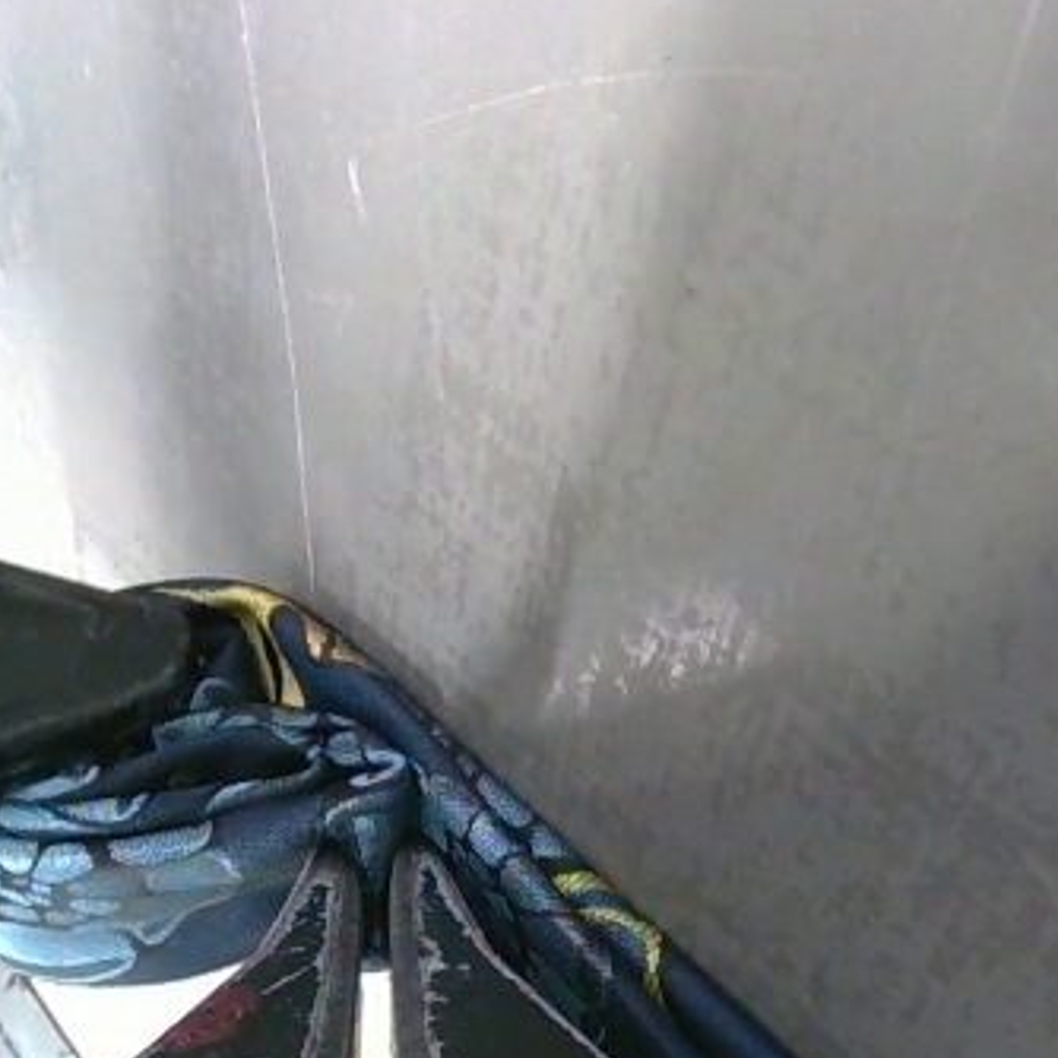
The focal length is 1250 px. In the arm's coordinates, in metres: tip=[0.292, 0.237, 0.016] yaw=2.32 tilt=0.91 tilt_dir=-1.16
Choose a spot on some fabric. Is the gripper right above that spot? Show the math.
Fabric: pixel (134, 866)
Going straight down, the gripper lands at: (386, 872)
Gap right in the image ≈ -0.006 m
Gap up in the image ≈ 0.014 m
Image right, in the arm's axes = (cos(yaw), sin(yaw)) = (cos(2.32), sin(2.32)) = (-0.681, 0.732)
Image up, in the arm's axes = (-sin(yaw), cos(yaw)) = (-0.732, -0.681)
Move = gap right × image right + gap up × image up = -0.006 × (-0.681, 0.732) + 0.014 × (-0.732, -0.681) = (-0.006, -0.014) m
Target = tip + move = (0.292, 0.237) + (-0.006, -0.014) = (0.286, 0.223) m
Distance to move = √((-0.006)² + (-0.014)²) = 0.015 m
Lined up (within 0.02 m)? 0.015 < 0.02, so yes
